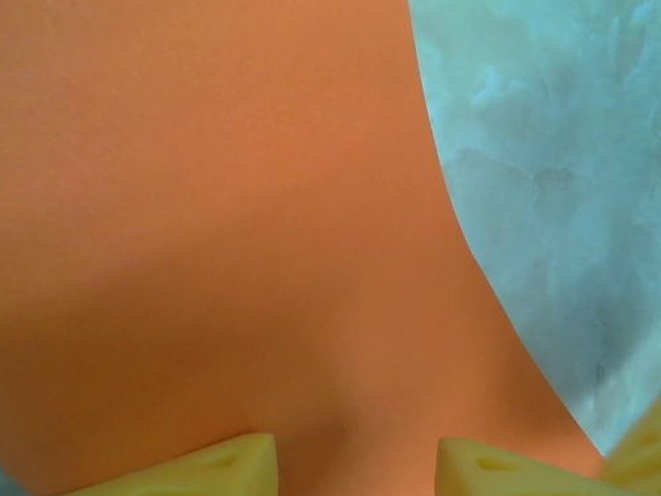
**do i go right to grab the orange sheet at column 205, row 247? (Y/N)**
N.

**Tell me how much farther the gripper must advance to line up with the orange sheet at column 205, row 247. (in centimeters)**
1.3 centimeters.

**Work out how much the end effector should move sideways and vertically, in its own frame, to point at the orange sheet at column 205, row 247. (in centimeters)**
Left by 2.6 centimeters, up by 3.7 centimeters.

